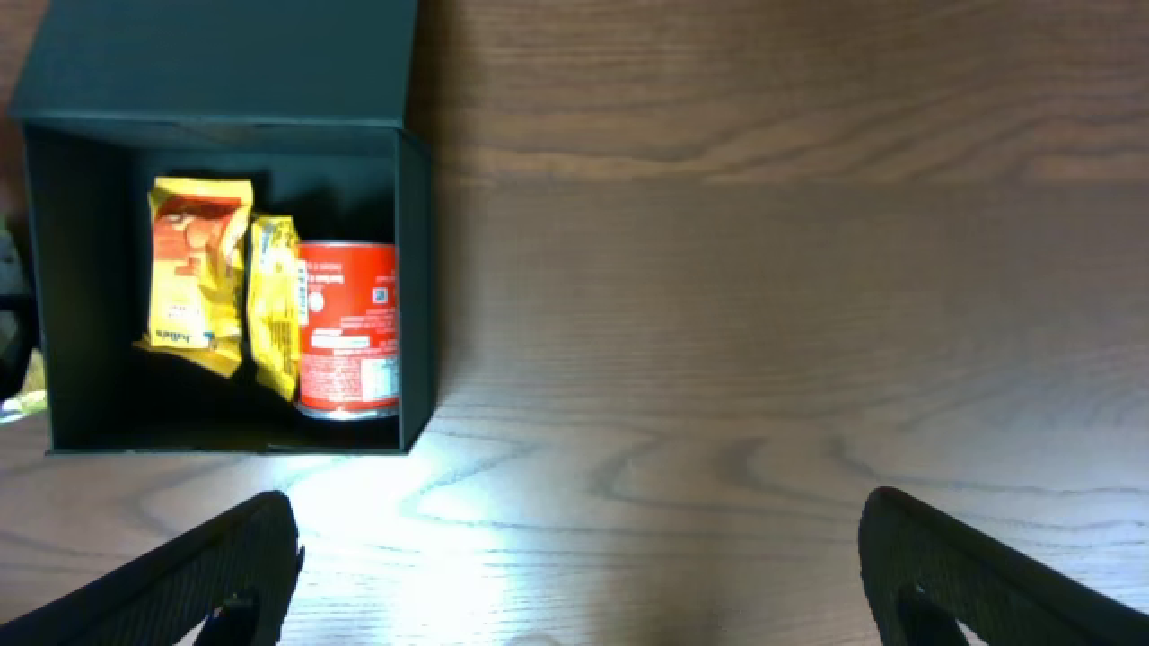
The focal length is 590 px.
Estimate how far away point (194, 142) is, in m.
0.346
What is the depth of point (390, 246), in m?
0.343
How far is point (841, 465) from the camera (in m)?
0.425
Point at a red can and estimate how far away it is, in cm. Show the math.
Pixel: (349, 316)
Edge pixels: (348, 243), (348, 419)
Size in pixels = 419 - 243 = 176 px
Real size ≈ 10.1 cm
Distance from the camera = focal length * real size / size in pixels = 590 * 10.1 / 176 = 33.9 cm
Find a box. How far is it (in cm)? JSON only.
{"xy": [198, 88], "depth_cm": 29.8}
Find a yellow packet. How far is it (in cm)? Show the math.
Pixel: (273, 284)
Edge pixels: (271, 388), (275, 215)
Size in pixels = sqrt((275 - 271)^2 + (388 - 215)^2) = 173 px
Real size ≈ 10.8 cm
Distance from the camera = focal length * real size / size in pixels = 590 * 10.8 / 173 = 36.8 cm
